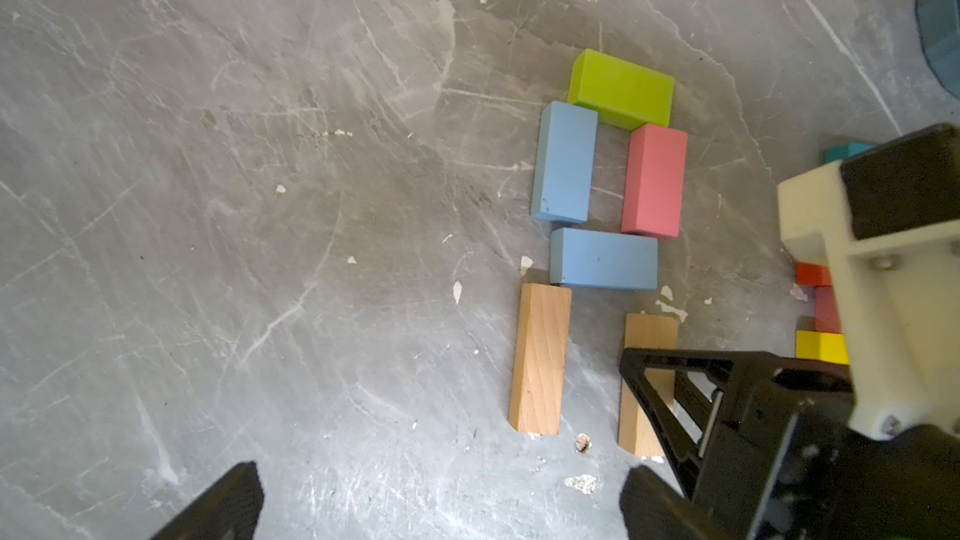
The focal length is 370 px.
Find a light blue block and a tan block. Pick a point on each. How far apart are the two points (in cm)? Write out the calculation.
Light blue block: pixel (605, 258), depth ≈ 21.2 cm
Tan block: pixel (539, 359), depth ≈ 20.3 cm
Gap across the image ≈ 6.5 cm
Depth gap = 21.2 − 20.3 = 0.9 cm
Total distance = √(gap across the image² + depth gap²) = √(6.5² + 0.9²) = 6.6 cm
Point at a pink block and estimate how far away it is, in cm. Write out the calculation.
Pixel: (653, 180)
Edges: (649, 235), (659, 126)
Size in pixels = √((659 − 649)² + (235 − 126)²) = 109 px
Physical size ≈ 6.1 cm
Distance from the camera = focal length × physical size ÷ size in pixels = 370 × 6.1 ÷ 109 = 20.7 cm
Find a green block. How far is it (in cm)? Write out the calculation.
Pixel: (620, 88)
Edges: (571, 77), (671, 111)
Size in pixels = √((671 − 571)² + (111 − 77)²) = 106 px
Physical size ≈ 6.4 cm
Distance from the camera = focal length × physical size ÷ size in pixels = 370 × 6.4 ÷ 106 = 22.3 cm
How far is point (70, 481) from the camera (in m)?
0.174
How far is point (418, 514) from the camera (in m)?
0.203
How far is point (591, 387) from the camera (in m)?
0.224
